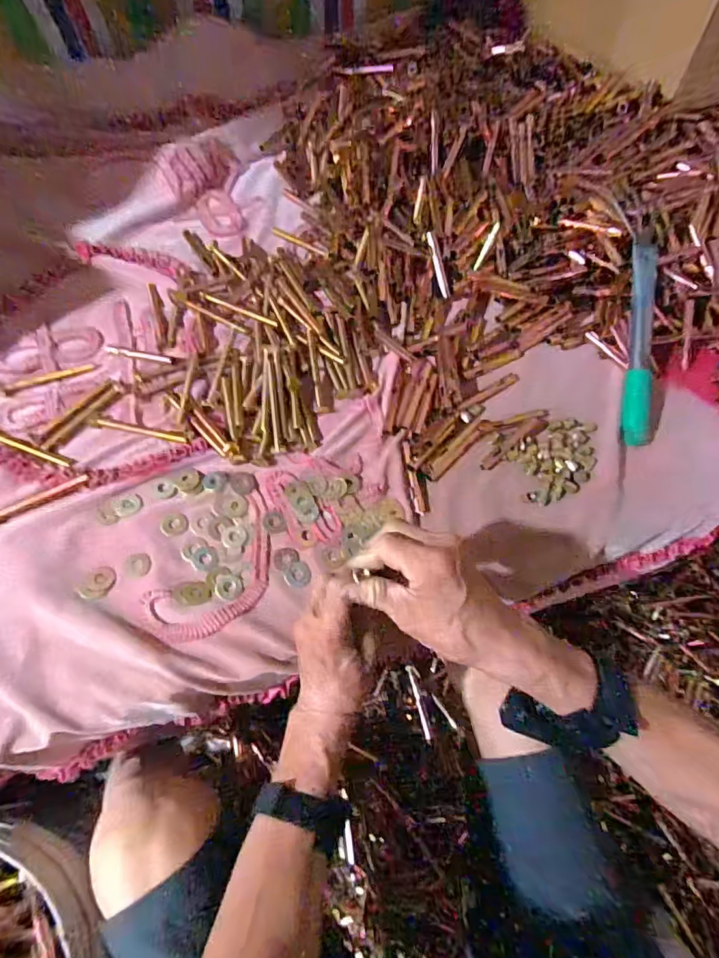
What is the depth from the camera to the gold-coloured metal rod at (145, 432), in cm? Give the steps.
Opposite edges: (90, 421), (188, 440)
Physical size parallel to the image plane ~ 10.9 cm
Size in pixels = sqrt((188 - 90)**2 + (440 - 421)**2) = 100 px
Focal length ~ 490 px
Depth = focal length * physical size / size in pixels = 490 * 10.9 / 100 = 53.4 cm
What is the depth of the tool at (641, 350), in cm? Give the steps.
Opposite edges: (643, 228), (636, 446)
Physical size parallel to the image plane ~ 25.5 cm
Size in pixels = sqrt((643 - 636)**2 + (446 - 228)**2) = 218 px
Depth = focal length * physical size / size in pixels = 490 * 25.5 / 218 = 57.3 cm
